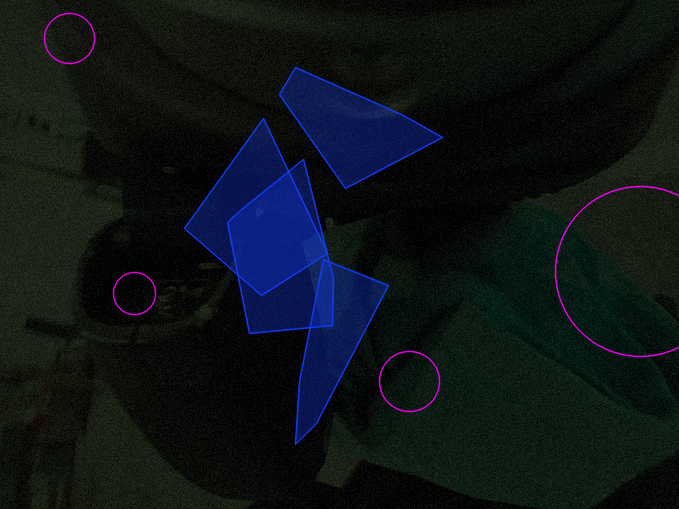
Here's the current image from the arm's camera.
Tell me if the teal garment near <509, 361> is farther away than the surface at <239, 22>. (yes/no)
Yes.
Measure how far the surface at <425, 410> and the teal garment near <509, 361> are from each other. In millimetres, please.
28 millimeters.
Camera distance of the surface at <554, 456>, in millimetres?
110 millimeters.
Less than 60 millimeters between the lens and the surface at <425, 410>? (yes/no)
No.
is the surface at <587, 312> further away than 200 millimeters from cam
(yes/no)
No.
